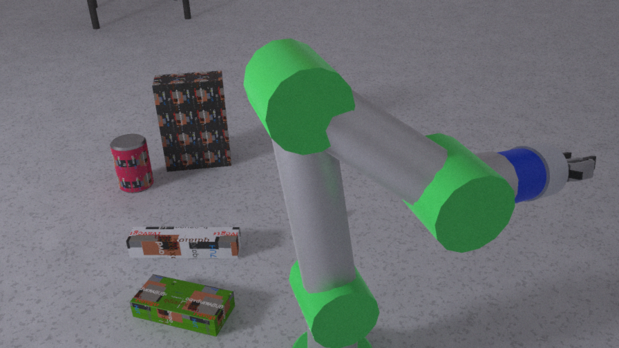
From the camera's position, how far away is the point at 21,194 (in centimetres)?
120.8

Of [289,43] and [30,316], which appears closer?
[289,43]

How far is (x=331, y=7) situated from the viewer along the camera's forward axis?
2543 millimetres

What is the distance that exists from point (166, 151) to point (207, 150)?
3.54 inches

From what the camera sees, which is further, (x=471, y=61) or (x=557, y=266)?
(x=471, y=61)

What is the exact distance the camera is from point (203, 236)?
99.8cm

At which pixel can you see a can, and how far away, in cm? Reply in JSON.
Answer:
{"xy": [132, 163], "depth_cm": 116.4}

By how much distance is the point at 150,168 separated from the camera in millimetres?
1207

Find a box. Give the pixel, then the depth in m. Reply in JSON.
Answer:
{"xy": [183, 304], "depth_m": 0.858}

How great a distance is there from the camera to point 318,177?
0.58 m

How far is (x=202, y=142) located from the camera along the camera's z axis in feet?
4.12

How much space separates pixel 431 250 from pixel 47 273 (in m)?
0.68

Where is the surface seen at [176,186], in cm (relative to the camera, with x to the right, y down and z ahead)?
(-29.1, 2.8, 122.2)

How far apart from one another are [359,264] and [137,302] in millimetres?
376

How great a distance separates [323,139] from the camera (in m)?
0.54

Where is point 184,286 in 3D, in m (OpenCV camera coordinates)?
(-0.200, 0.181, 0.893)

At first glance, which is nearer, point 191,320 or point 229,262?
point 191,320

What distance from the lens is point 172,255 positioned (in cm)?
100.5

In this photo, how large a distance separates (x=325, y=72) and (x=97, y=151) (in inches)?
40.11
